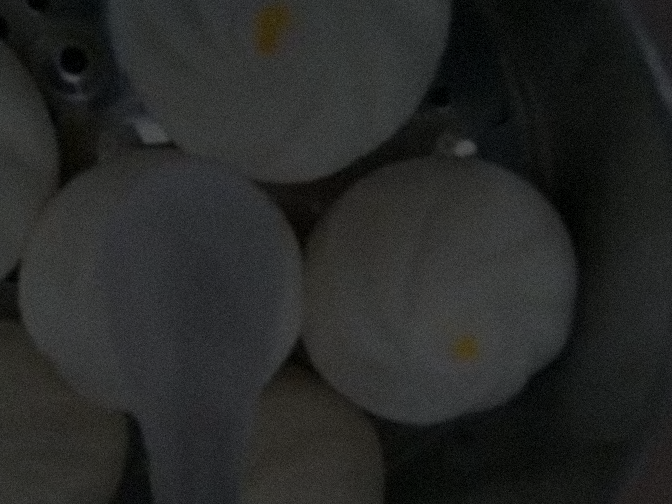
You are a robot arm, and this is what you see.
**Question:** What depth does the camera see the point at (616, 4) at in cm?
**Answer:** 13cm

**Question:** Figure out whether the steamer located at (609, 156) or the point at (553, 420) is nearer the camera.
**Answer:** The steamer located at (609, 156)

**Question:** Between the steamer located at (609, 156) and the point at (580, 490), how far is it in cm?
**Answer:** 8cm

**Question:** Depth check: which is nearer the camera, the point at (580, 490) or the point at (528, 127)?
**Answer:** The point at (580, 490)

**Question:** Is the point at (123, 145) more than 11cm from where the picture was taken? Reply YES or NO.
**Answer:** YES

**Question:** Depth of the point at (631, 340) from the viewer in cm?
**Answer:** 18cm

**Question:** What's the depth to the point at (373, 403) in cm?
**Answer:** 20cm

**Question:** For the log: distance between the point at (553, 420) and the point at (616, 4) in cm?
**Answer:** 12cm

